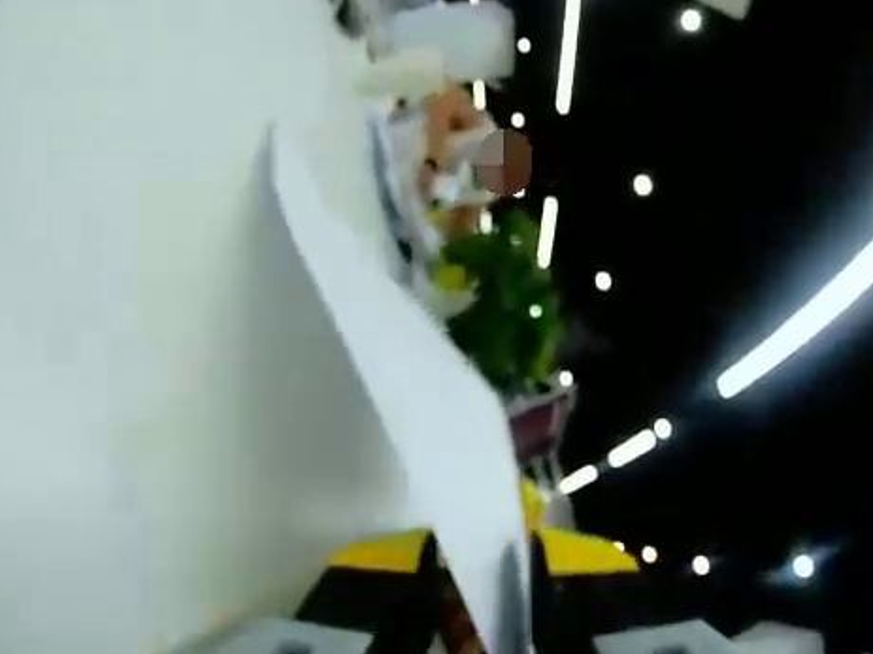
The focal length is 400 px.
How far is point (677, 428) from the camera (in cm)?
372.9
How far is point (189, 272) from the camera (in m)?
0.079
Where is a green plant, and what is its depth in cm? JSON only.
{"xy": [510, 330], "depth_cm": 64.3}
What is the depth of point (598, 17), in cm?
282.4
